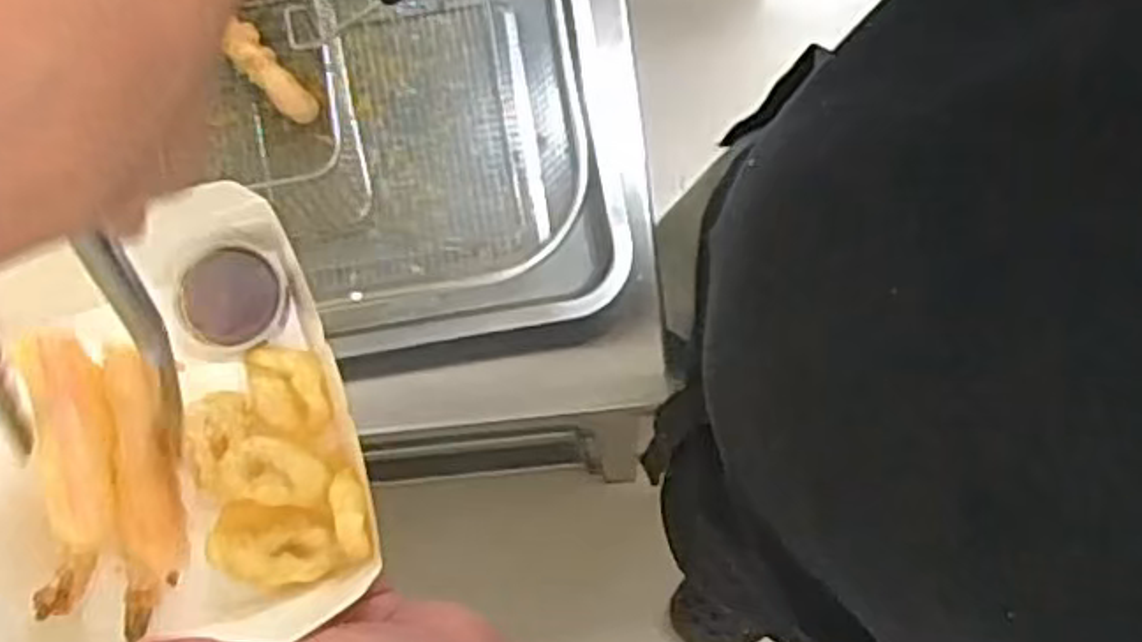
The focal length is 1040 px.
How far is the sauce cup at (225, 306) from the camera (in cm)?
45.6
